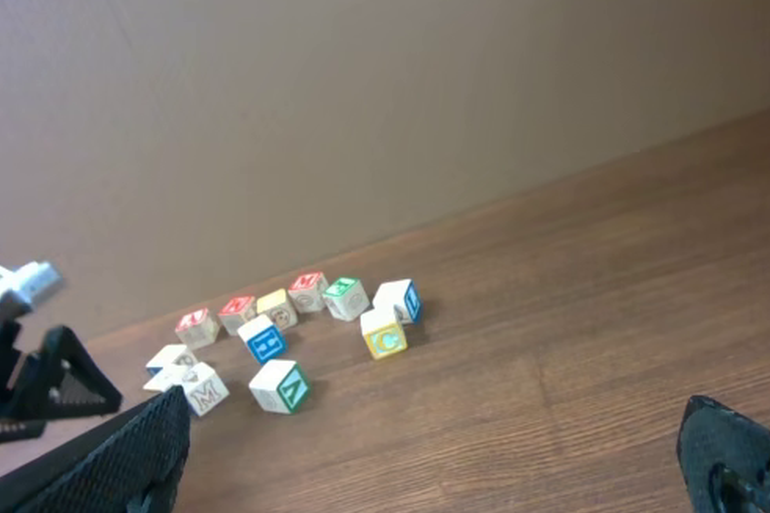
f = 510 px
how far the pale wooden cube @ column 347, row 298 from gripper fingers
Use centimeters.
40.6cm
Looking at the gripper, is the pale bird cube @ column 395, row 295 off to its left or its right?
left
What is the distance between the camera and the pale bird cube @ column 395, row 295 in centimeters?
45.2cm
